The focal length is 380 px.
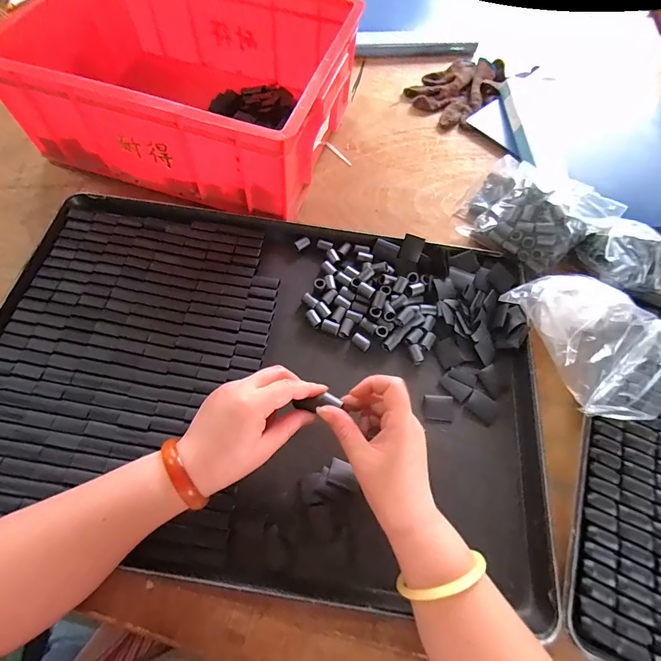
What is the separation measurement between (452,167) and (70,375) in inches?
22.98

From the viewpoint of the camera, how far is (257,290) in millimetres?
456

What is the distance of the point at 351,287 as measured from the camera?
1.534 feet

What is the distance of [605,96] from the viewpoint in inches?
25.96

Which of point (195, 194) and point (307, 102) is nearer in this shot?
point (307, 102)

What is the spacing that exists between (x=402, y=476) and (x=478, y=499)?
139 mm

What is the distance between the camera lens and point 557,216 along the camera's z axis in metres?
0.47

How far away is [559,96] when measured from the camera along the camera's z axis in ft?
2.07

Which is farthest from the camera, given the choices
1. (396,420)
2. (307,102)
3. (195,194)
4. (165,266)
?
(195,194)

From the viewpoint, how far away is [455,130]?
62.8 cm

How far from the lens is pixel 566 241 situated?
1.553 feet

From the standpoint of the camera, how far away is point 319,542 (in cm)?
36.0

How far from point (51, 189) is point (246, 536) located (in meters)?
0.53

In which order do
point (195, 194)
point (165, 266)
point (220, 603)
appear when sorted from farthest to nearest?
point (195, 194), point (165, 266), point (220, 603)

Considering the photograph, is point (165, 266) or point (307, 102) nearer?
point (307, 102)

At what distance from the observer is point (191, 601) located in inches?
13.84

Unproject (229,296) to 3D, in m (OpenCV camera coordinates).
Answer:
(-0.120, -0.041, 0.449)

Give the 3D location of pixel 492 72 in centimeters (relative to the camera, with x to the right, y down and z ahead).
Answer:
(28.5, -45.8, 67.2)

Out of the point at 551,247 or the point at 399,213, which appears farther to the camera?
the point at 399,213

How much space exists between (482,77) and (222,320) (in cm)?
62.7

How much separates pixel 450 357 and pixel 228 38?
0.60 m

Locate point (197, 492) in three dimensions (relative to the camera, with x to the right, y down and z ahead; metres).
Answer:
(-0.106, 0.128, 0.306)

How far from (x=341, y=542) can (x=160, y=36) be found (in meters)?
0.81
